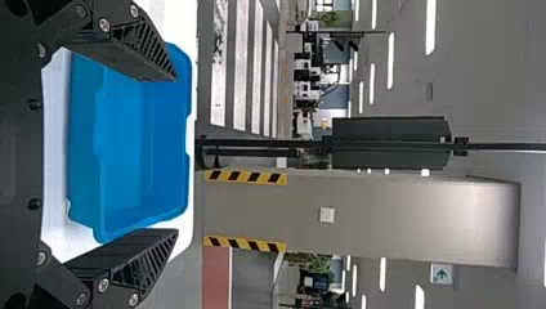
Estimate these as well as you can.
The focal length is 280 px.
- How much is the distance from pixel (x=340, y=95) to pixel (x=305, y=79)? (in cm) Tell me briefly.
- distance from pixel (x=340, y=95) to pixel (x=305, y=79) is roughly 164.5 centimeters
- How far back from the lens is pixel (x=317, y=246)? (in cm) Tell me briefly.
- The estimated depth of pixel (x=317, y=246) from the camera is 250.1 centimeters.
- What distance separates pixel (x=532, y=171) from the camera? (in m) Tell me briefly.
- The distance between the lens and pixel (x=532, y=171) is 2.123 meters.
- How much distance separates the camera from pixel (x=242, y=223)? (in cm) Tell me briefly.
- From where the picture was taken, pixel (x=242, y=223) is about 260.6 centimeters away.
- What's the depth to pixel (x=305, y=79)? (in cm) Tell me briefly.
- From where the picture was taken, pixel (x=305, y=79) is about 974.0 centimeters away.
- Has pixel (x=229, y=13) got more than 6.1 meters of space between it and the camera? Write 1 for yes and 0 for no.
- 0
